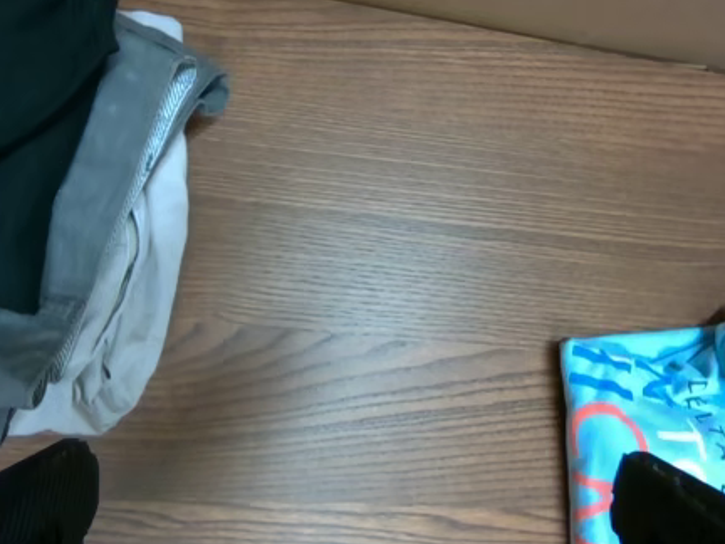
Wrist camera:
<question>Pick the nearer of point [457, 387] and point [111, 94].</question>
<answer>Point [111, 94] is closer.</answer>
<question>Point [640, 390] is how far from point [724, 439]?</question>
<answer>It's about 6.6cm.</answer>
<question>Judge whether point [724, 439] lies more than 20cm away from the camera.</question>
<answer>Yep.</answer>
<question>Please report the distance between the lens and point [276, 156].</question>
<answer>40.3cm, roughly.</answer>
<question>distance from camera to point [435, 225]?</question>
<answer>That's 42.1cm.</answer>
